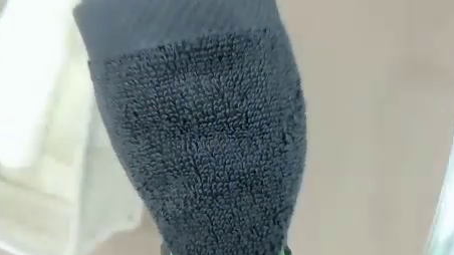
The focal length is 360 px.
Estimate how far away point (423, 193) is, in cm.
34.7
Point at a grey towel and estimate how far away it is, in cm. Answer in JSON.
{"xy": [196, 78], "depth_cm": 10.0}
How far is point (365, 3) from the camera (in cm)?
34.2
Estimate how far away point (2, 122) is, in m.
0.334
